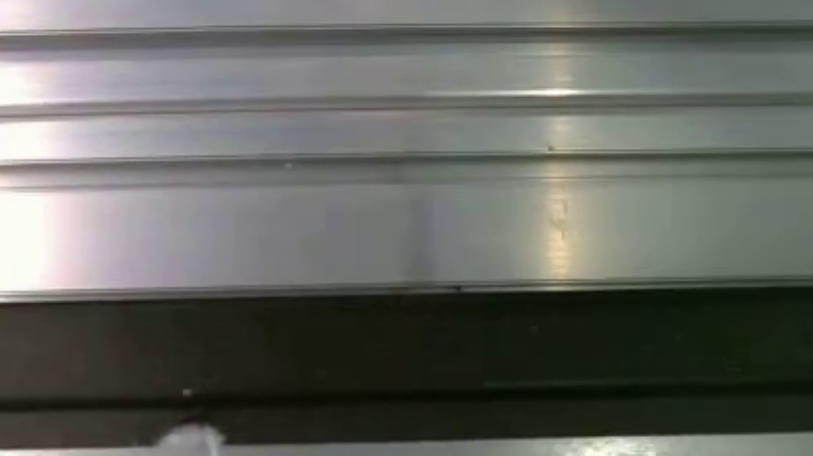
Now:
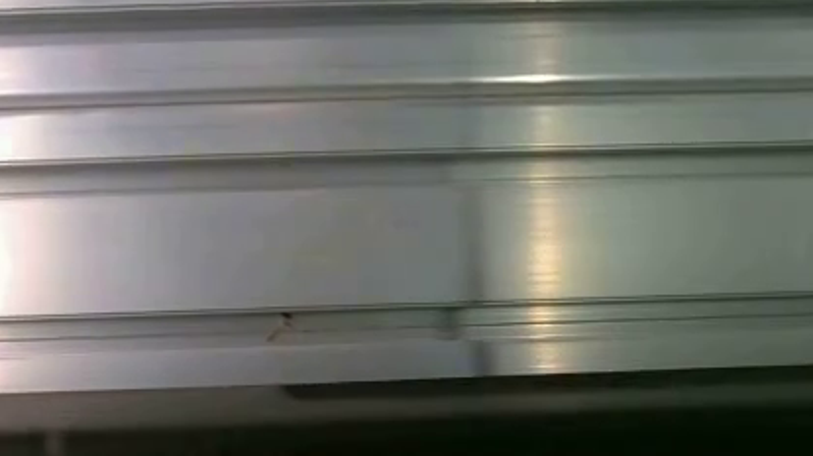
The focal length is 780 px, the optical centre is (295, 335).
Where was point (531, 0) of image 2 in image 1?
[673, 26]
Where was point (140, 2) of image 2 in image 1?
[346, 23]
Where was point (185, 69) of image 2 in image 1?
[382, 80]
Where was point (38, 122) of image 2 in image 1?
[256, 122]
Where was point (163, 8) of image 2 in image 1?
[366, 28]
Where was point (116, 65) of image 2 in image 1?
[325, 75]
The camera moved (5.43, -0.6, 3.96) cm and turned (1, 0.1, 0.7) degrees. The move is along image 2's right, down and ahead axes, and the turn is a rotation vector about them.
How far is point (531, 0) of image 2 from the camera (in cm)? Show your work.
Match in image 1: (673, 26)
Lens distortion: small
With the camera's turn undone = (673, 26) rotated by (-1, -0.1, -0.7) degrees = (665, 37)
Disparity in x = 665 − 531 = 134 px
Pixels from centre = 665 − 295 = 370 px
Depth = (focal length × move right − pixels from centre × move ahead) / disparity = (780 × 5.43 − 370 × 3.96) / 134 = (4235.4 − 1465.2) / 134 = 2770.2 / 134 = 20.7 cm
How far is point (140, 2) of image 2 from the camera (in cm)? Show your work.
Match in image 1: (346, 23)
Lens distortion: small
With the camera's turn undone = (346, 23) rotated by (-1, -0.1, -0.7) degrees = (341, 38)
Disparity in x = 341 − 140 = 201 px
Pixels from centre = 341 − 295 = 46 px
Depth = (focal length × move right − pixels from centre × move ahead) / disparity = (780 × 5.43 − 46 × 3.96) / 201 = (4235.4 − 182.16) / 201 = 4053.24 / 201 = 20.2 cm
